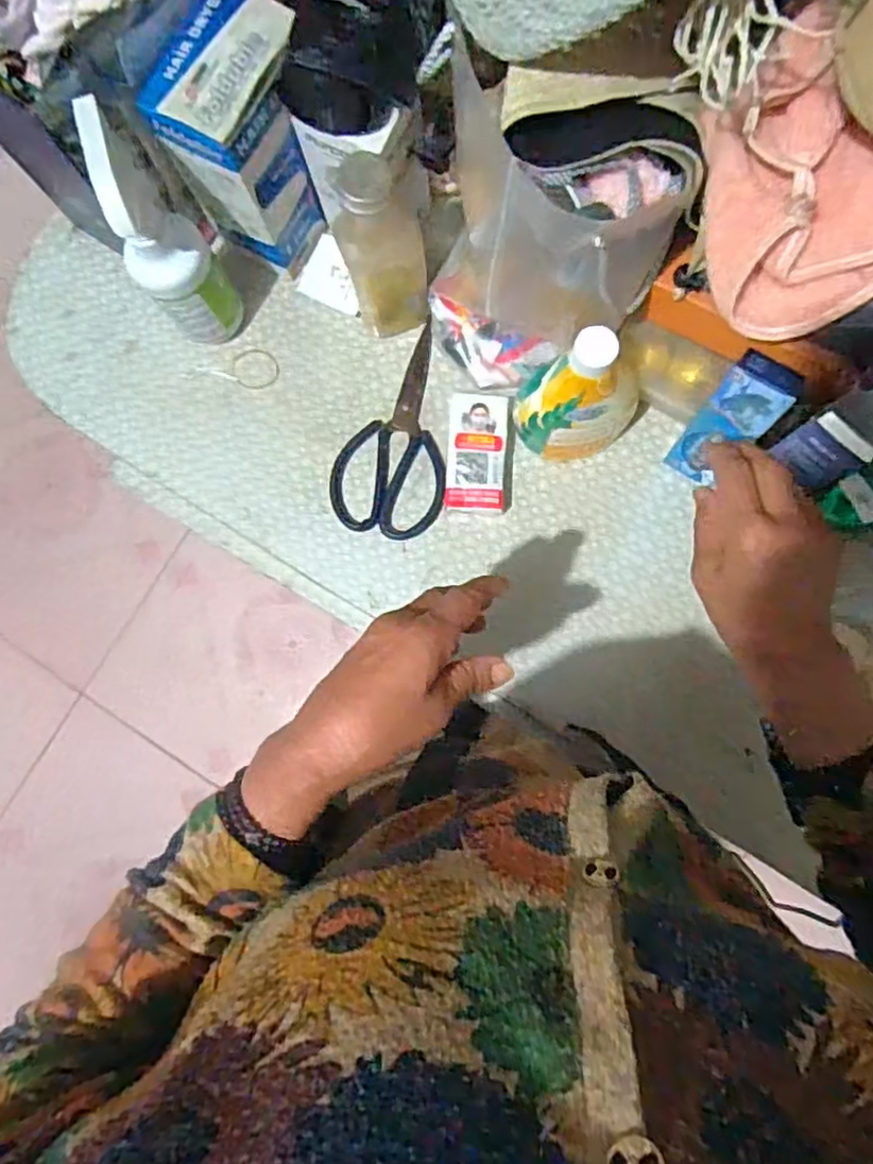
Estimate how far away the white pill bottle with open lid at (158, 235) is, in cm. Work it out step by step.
Endpoints: (72, 110), (241, 326)
True size ≈ 21.6 cm
Size in pixels = √((241 - 72)² + (326 - 110)²) = 274 px
Focal length ≈ 680 px
Depth = focal length · true size / size in pixels = 680 · 21.6 / 274 = 53.6 cm
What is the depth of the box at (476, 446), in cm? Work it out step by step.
Endpoints: (480, 394), (476, 513)
True size ≈ 10.5 cm
Size in pixels = √((480 - 476)² + (513 - 394)²) = 119 px
Depth = focal length · true size / size in pixels = 680 · 10.5 / 119 = 60.0 cm
